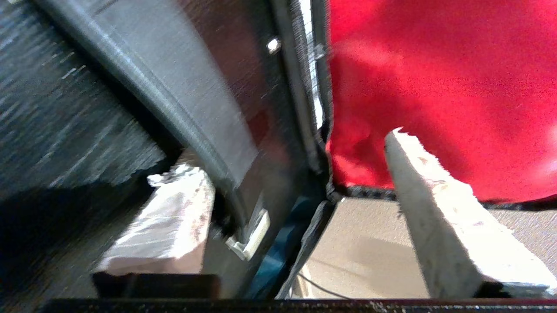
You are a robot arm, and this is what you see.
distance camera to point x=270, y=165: 7.4 in
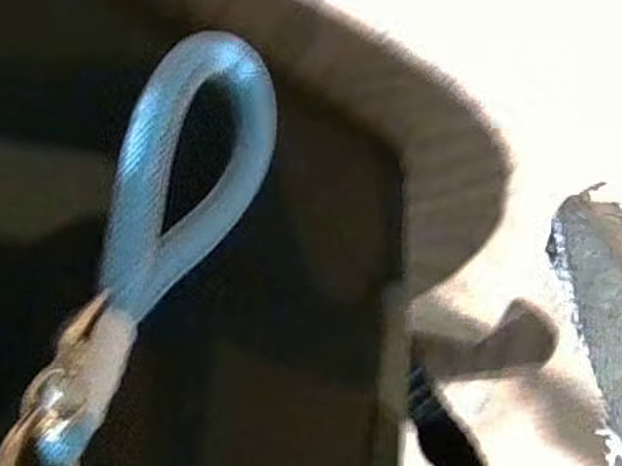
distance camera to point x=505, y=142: 9.6 in
